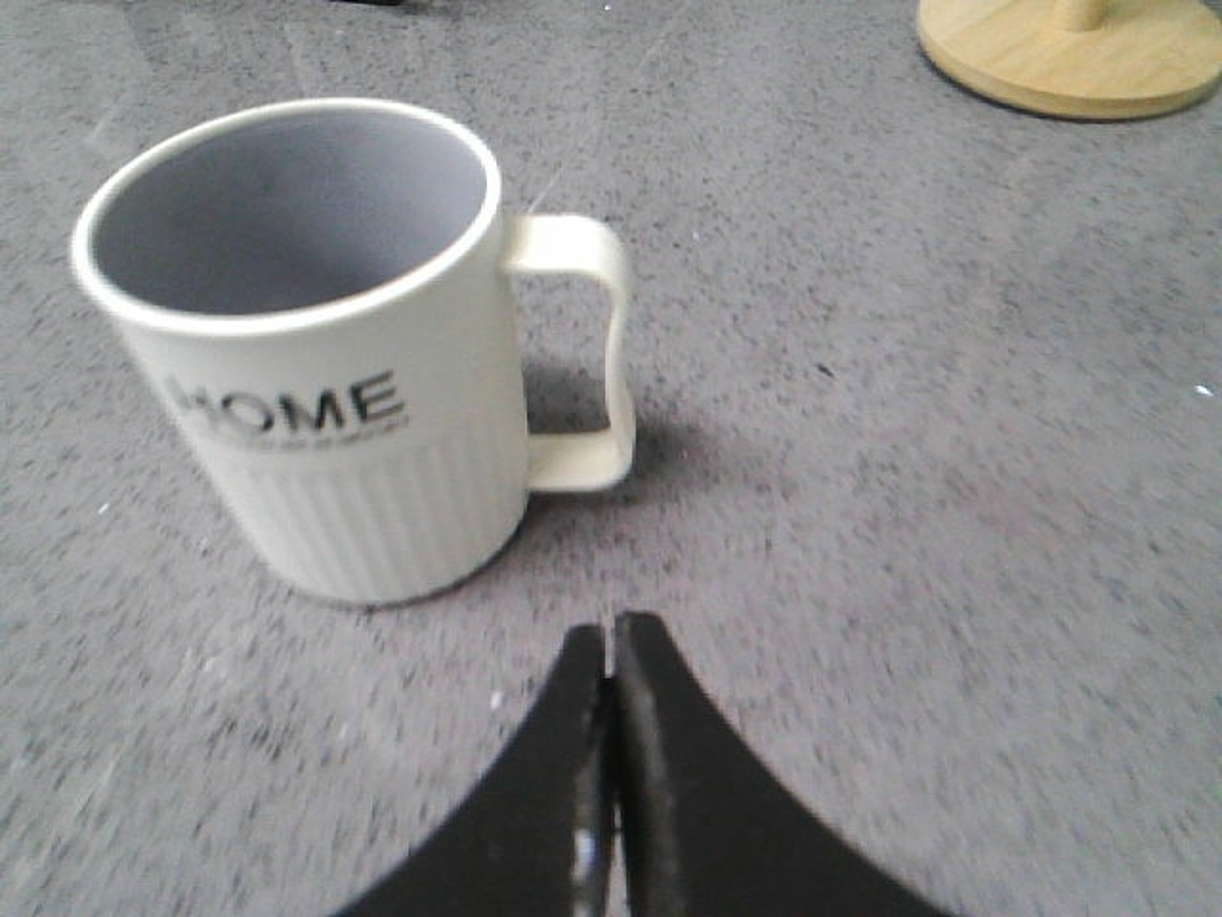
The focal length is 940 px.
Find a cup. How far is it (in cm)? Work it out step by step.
Position in the image: (298, 266)
Opposite edges: (248, 111), (519, 518)
Size in pixels = sqrt((519 - 248)**2 + (518 - 111)**2) = 489 px
True size ~ 11.2 cm
Depth = focal length * true size / size in pixels = 940 * 11.2 / 489 = 21.5 cm
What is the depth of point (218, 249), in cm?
21.2
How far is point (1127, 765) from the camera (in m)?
0.200
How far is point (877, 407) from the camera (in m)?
0.274
